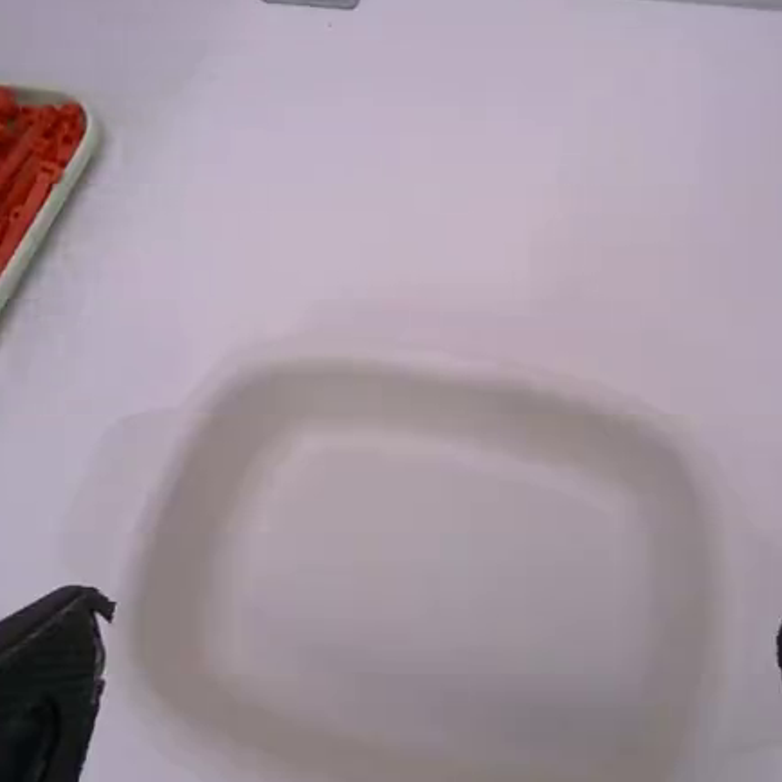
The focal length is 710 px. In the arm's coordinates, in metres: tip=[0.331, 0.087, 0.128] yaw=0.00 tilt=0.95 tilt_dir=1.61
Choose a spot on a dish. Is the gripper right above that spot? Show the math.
Dish: pixel (442, 555)
Spot straight below the gripper: (478, 697)
Error right in the image ~ -0.012 m
Error up in the image ~ 0.048 m
Image right, in the arm's axes = (cos(yaw), sin(yaw)) = (cos(0.00), sin(0.00)) = (1.000, 0.000)
Image up, in the arm's axes = (-sin(yaw), cos(yaw)) = (0.000, 1.000)
Move = error right * image right + error up * image up = -0.012 * (1.000, 0.000) + 0.048 * (0.000, 1.000) = (-0.012, 0.048) m
Goal = tip + move = (0.331, 0.087) + (-0.012, 0.048) = (0.319, 0.135) m
Length of the move = sqrt((-0.012)**2 + 0.048**2) = 0.049 m
Lined up (within 0.02 m)? 0.049 >= 0.02, so no
